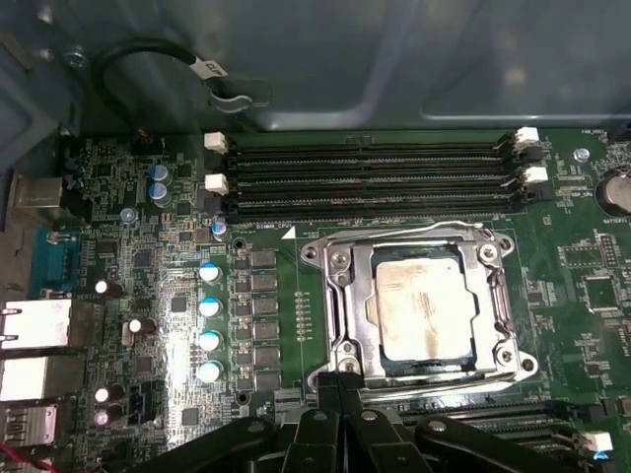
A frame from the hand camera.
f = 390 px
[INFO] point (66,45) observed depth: 5.1 in
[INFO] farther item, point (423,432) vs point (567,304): point (567,304)
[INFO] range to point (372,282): 6.8 in
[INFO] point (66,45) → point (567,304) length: 9.1 in
